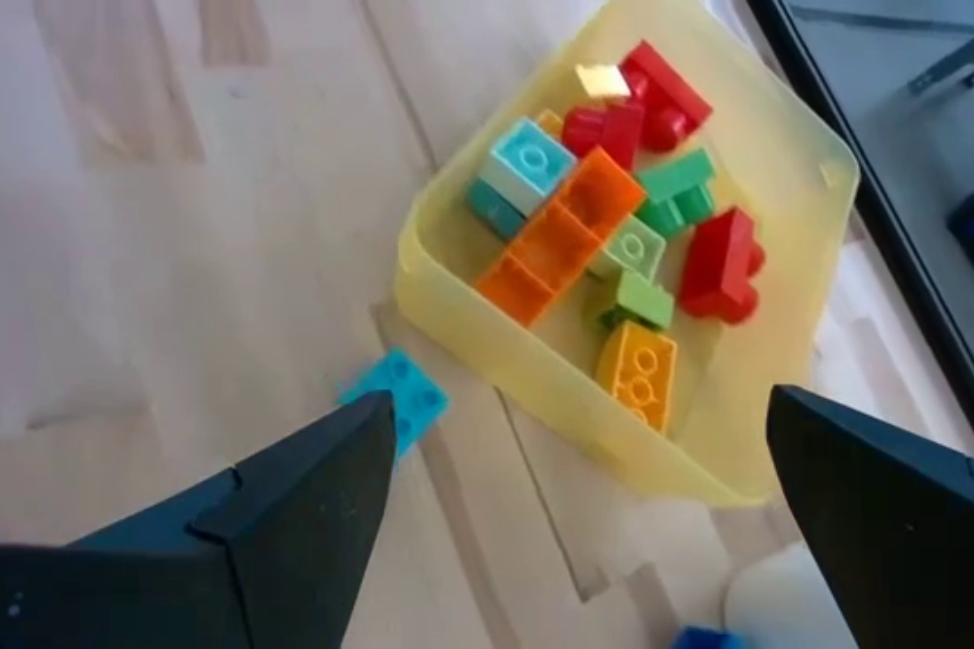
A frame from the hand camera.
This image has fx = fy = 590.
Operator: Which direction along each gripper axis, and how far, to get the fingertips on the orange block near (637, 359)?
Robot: 3.8 centimeters right / 6.6 centimeters down / 17.5 centimeters forward
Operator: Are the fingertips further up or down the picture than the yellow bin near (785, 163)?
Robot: down
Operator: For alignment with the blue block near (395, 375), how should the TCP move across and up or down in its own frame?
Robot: 6.8 centimeters left / 4.6 centimeters down
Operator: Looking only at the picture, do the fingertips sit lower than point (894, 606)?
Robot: no
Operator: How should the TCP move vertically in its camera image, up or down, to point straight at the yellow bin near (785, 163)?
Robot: up
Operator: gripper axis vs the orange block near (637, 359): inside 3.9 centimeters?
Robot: no
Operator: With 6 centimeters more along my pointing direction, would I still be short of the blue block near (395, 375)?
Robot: yes
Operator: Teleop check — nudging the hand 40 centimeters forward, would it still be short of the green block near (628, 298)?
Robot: no
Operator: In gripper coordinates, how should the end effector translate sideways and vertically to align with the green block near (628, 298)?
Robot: 3.2 centimeters right / 3.5 centimeters down
